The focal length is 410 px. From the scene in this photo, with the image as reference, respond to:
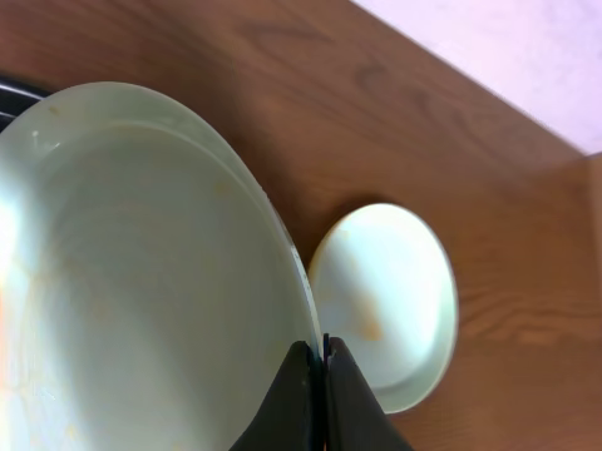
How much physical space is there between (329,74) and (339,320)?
0.808ft

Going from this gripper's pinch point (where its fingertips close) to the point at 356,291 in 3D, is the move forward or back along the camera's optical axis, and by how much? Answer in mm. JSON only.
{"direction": "forward", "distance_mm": 276}

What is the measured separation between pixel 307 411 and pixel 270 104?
0.335 meters

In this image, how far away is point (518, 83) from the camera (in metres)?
0.564

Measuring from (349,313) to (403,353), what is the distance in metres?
0.078

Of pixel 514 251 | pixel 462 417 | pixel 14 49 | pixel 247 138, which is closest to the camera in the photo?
pixel 14 49

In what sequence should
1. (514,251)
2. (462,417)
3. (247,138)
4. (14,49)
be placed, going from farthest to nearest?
1. (514,251)
2. (462,417)
3. (247,138)
4. (14,49)

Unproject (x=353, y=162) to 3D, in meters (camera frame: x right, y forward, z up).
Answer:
(0.053, 0.414, 0.064)

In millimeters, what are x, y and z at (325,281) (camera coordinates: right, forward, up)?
(22, 354, -49)

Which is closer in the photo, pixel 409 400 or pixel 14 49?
pixel 14 49

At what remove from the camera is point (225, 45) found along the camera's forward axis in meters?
0.353

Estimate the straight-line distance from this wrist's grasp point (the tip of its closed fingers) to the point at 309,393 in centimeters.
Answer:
2.4

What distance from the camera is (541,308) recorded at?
1.852ft

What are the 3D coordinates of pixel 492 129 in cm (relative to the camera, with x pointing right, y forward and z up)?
(27.7, 58.1, 13.9)

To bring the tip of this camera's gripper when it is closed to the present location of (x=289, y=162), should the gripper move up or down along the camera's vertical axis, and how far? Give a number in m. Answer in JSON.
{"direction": "up", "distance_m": 0.092}

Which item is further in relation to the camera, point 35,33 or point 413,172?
point 413,172

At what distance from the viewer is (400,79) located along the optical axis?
482mm

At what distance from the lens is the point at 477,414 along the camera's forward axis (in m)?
0.447

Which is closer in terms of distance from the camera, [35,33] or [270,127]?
[35,33]

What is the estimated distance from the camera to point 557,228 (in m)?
0.635

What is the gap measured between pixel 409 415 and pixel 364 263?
15.6 centimetres

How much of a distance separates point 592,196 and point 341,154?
590 mm

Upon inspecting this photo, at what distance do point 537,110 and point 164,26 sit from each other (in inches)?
22.35

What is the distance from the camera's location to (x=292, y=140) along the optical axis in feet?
1.234

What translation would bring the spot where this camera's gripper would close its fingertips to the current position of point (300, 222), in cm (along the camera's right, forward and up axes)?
(-0.2, 26.9, 3.7)

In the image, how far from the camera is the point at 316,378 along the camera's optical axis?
0.267 feet

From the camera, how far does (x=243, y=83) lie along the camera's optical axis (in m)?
0.357
